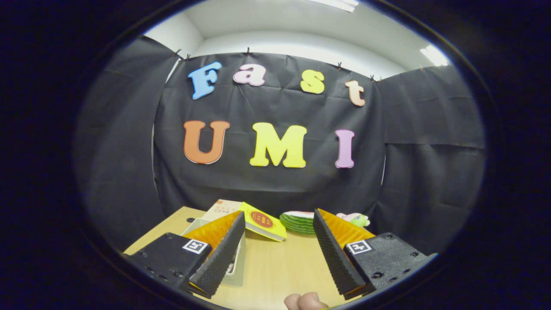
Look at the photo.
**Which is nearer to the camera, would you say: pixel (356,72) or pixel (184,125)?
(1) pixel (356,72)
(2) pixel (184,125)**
2

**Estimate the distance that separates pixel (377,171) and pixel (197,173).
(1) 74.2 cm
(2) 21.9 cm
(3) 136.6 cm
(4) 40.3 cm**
3

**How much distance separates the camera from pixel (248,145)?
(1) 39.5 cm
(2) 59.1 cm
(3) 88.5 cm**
3

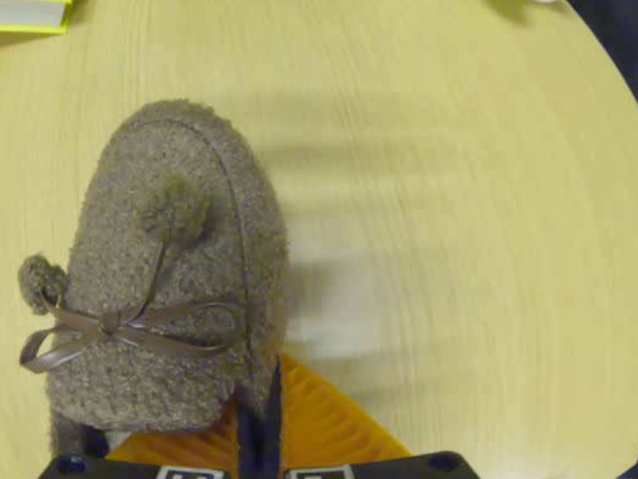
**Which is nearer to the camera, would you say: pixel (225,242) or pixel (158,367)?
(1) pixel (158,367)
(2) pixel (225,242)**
1

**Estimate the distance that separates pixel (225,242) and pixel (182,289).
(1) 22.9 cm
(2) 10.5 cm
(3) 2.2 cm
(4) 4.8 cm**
3

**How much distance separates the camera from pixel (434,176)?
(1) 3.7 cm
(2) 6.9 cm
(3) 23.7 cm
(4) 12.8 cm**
3

